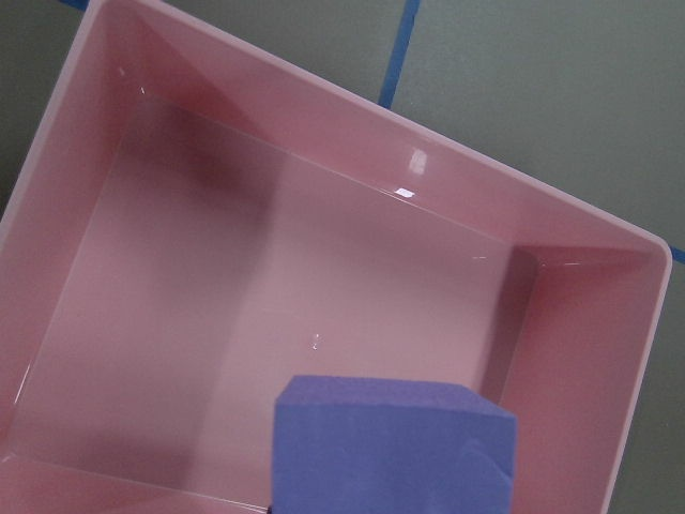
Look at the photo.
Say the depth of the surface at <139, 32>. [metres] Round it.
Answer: Around 0.23 m.
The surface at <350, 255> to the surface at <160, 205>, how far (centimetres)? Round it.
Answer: Around 13 cm.
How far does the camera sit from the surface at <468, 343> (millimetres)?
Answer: Around 364 mm.
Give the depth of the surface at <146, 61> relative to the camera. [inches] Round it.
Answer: Around 10 in.
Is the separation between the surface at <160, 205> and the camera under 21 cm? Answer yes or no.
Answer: No.
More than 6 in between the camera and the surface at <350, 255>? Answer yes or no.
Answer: Yes.
